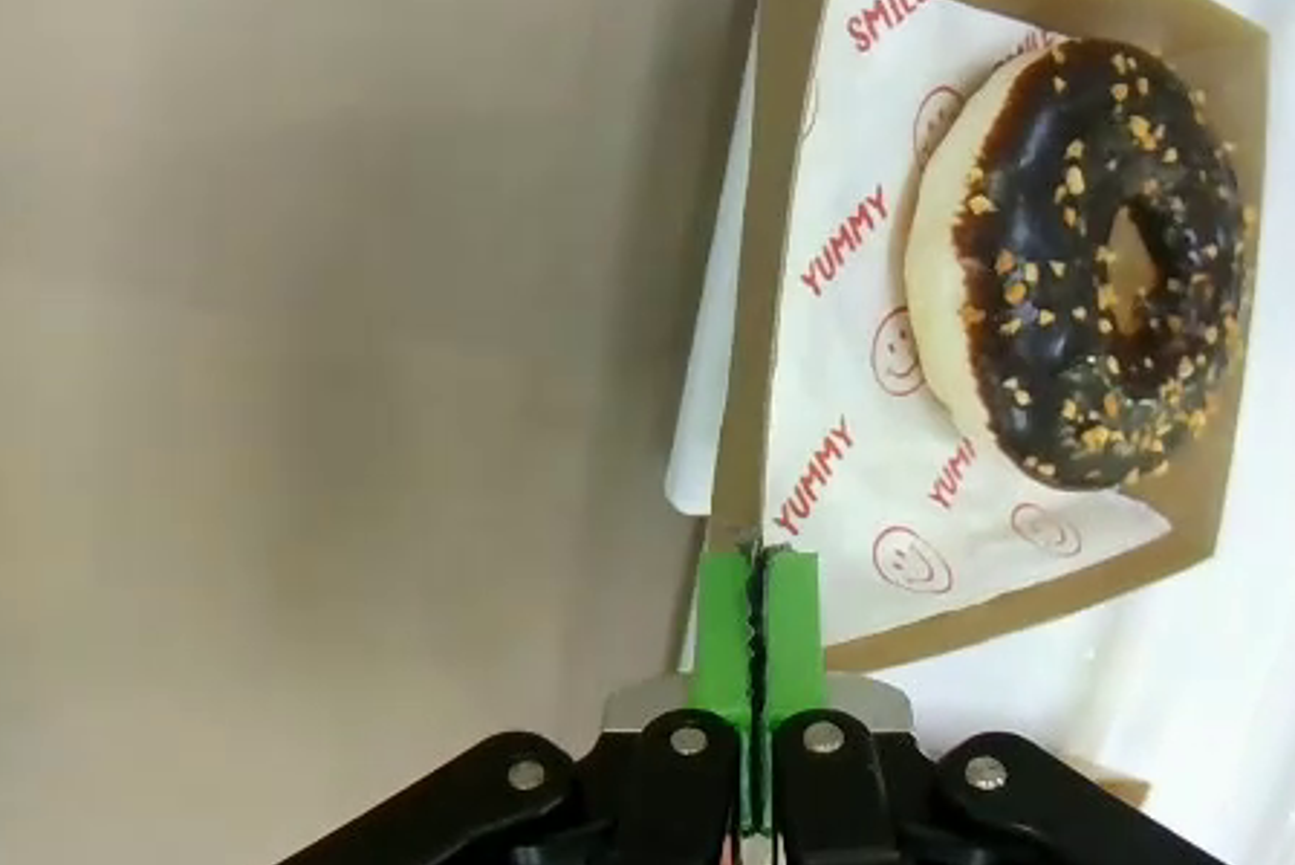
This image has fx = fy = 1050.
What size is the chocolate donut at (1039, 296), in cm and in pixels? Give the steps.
Actual span ≈ 8.2 cm
Edges: (1066, 487), (1087, 42)
Span in the image = √((1087 - 1066)² + (487 - 42)²) = 445 px
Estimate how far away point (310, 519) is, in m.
0.238
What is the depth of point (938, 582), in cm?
19.6
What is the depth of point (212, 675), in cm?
23.9
